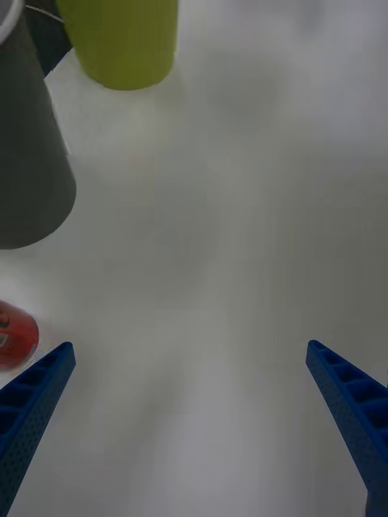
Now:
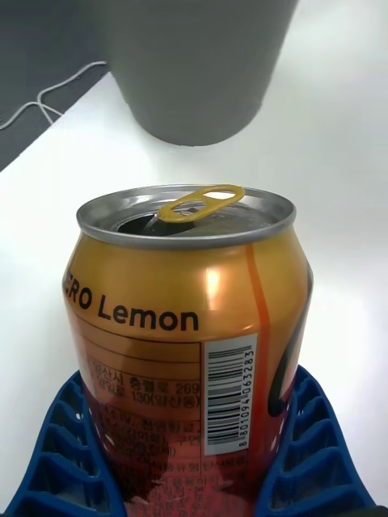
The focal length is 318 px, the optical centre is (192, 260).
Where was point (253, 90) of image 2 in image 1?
[54, 199]
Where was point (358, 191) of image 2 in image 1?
[168, 252]
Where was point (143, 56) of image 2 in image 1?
out of view
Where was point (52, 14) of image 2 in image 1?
out of view
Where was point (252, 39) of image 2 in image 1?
[22, 174]
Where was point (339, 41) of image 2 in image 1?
[131, 141]
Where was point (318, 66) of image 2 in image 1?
[119, 162]
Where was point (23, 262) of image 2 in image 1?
out of view
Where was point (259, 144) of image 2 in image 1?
[81, 233]
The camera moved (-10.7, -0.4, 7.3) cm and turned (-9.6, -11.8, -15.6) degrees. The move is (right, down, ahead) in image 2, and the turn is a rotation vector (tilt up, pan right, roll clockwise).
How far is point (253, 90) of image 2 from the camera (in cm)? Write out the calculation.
In image 1: (54, 199)
Lens distortion: small
With the camera's turn undone = (54, 199) rotated by (9.6, 11.8, 15.6) degrees = (148, 121)
Parallax in x = 148 - 253 = -105 px
Pixels from centre = 148 - 192 = -44 px
Depth = (focal length * move right - pixels from centre * move ahead) / parallax = (318 * (-10.7) - (-44) * 7.3) / (-105) = (-3402.6 - (-321.2)) / (-105) = -3081.4 / (-105) = 29.3 cm
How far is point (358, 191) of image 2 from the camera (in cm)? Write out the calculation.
In image 1: (168, 252)
Lens distortion: small
With the camera's turn undone = (168, 252) rotated by (9.6, 11.8, 15.6) degrees = (244, 201)
Parallax in x = 244 - 358 = -114 px
Pixels from centre = 244 - 192 = 52 px
Depth = (focal length * move right - pixels from centre * move ahead) / parallax = (318 * (-10.7) - 52 * 7.3) / (-114) = (-3402.6 - 379.6) / (-114) = -3782.2 / (-114) = 33.2 cm
